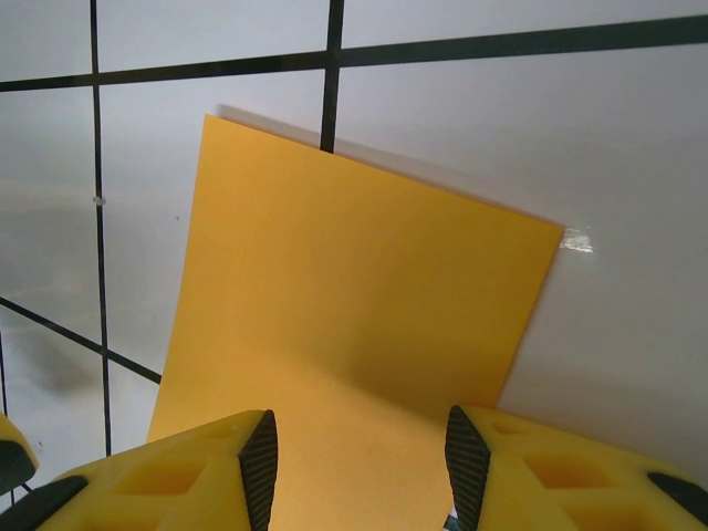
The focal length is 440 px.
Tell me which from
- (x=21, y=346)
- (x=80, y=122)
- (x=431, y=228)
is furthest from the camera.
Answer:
(x=21, y=346)

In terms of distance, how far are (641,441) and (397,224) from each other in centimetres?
6.0

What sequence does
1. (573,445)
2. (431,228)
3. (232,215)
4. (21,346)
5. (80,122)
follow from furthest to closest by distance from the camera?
(21,346) → (80,122) → (232,215) → (431,228) → (573,445)

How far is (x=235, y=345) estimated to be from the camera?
0.127m

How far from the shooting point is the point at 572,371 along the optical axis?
3.16 inches

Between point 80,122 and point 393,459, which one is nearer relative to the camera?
point 393,459

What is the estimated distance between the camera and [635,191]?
0.235 ft

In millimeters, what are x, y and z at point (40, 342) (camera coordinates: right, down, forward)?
(-144, 33, 199)

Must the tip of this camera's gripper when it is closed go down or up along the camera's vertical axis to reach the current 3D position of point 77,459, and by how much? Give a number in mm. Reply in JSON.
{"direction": "down", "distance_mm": 51}

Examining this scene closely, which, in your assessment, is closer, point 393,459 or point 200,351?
point 393,459

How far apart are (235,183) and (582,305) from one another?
89 mm

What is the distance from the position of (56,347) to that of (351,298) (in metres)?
0.159

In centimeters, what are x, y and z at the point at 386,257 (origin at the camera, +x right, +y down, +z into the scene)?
(0.7, -0.3, 9.7)

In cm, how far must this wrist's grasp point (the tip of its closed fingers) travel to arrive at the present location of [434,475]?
2.1

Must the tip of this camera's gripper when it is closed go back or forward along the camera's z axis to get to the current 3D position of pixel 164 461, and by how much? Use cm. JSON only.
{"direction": "back", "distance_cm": 2.3}

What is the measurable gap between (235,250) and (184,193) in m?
0.027

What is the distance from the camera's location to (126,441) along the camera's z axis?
0.169 m

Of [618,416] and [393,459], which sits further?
[393,459]

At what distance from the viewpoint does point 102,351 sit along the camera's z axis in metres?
0.170

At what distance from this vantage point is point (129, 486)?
65 mm

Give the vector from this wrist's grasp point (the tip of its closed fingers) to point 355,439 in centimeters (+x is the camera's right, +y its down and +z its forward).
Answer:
(-0.2, 0.8, 1.5)

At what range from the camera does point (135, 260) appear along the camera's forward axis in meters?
0.150

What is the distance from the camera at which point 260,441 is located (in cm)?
8.4

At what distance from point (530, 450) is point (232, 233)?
90 millimetres

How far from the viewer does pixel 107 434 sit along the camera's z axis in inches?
6.94

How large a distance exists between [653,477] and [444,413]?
41 mm

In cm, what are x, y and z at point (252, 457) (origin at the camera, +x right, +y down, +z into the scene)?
(-1.8, 3.4, 7.9)
